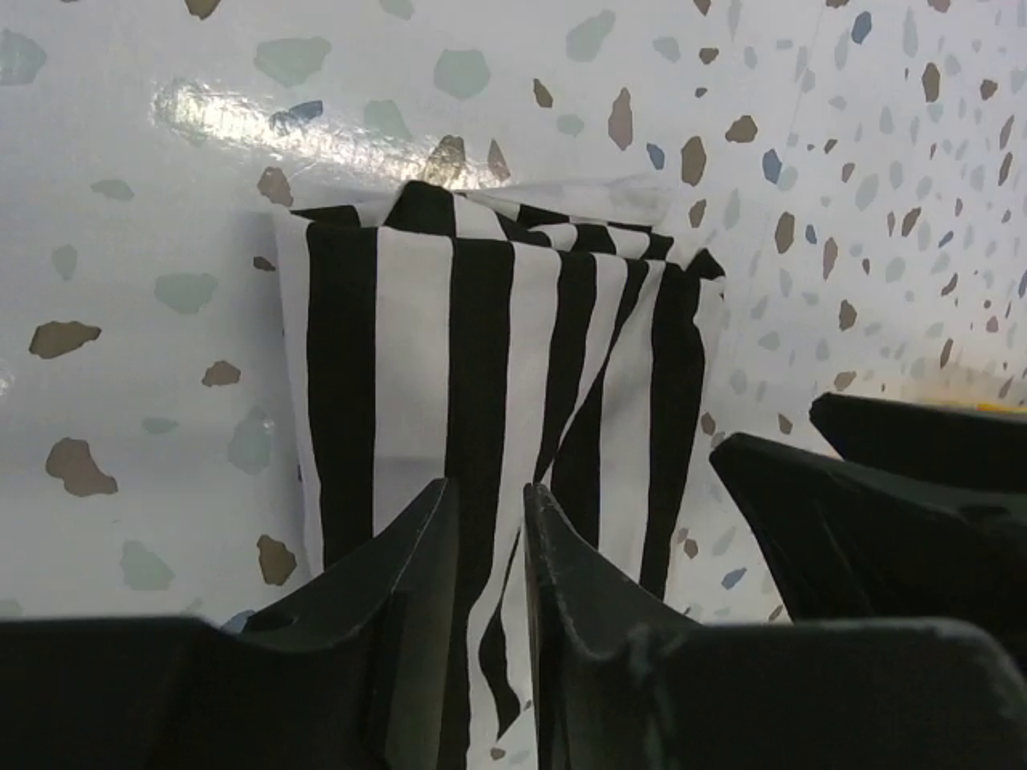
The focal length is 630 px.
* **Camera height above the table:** 19.2cm.
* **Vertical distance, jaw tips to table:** 7.4cm.
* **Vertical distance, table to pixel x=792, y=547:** 9.8cm.
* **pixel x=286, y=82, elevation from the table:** 0.0cm.
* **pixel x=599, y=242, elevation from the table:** 1.9cm.
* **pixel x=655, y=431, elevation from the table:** 2.6cm.
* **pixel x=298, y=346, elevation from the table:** 2.9cm.
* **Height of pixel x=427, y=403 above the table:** 4.7cm.
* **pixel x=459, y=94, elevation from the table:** 0.0cm.
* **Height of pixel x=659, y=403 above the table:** 2.5cm.
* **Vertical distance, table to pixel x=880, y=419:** 8.2cm.
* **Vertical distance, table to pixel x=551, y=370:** 3.9cm.
